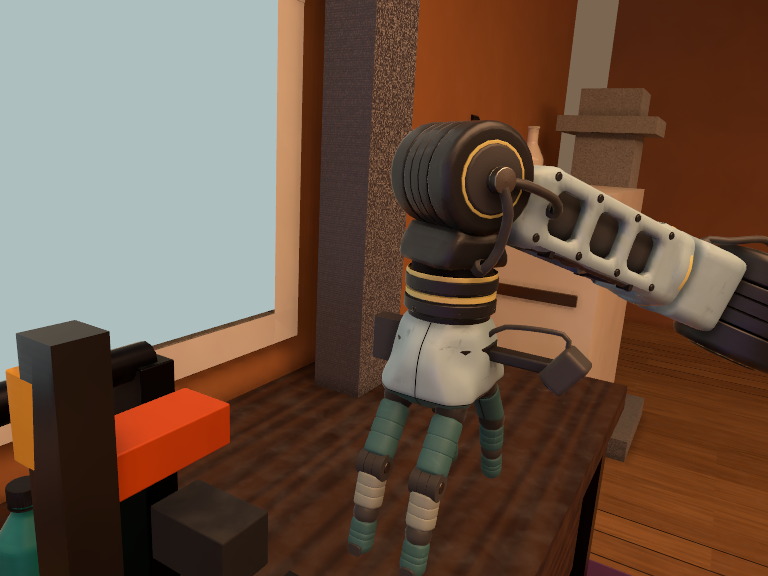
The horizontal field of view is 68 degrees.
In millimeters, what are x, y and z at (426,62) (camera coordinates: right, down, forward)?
(128, -681, 1719)

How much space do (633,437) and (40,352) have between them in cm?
295.7

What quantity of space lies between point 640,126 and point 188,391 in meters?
2.42

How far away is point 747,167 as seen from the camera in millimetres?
4319

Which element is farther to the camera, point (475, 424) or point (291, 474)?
point (475, 424)

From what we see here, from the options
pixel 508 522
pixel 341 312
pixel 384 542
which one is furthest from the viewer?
pixel 341 312

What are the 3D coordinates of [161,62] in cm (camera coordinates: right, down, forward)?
(-35.8, -36.3, 91.5)

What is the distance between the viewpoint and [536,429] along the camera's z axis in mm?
1155

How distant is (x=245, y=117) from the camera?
109.0 cm

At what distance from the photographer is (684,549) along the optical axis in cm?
201.9

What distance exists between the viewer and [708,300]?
0.44m

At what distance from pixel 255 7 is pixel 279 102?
177 millimetres

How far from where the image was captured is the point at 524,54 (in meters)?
2.44

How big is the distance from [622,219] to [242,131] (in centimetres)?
86.2

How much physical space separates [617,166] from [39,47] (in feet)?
7.72

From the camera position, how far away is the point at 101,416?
392mm

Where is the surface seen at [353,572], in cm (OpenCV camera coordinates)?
(-3.9, 36.7, 73.5)

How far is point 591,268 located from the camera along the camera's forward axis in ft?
1.27

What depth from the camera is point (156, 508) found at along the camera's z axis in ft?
1.82

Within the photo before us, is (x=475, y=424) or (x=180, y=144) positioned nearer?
(x=180, y=144)

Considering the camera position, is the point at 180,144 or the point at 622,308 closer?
the point at 180,144

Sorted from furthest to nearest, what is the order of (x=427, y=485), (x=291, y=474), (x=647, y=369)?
(x=647, y=369), (x=291, y=474), (x=427, y=485)

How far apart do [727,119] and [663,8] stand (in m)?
1.00
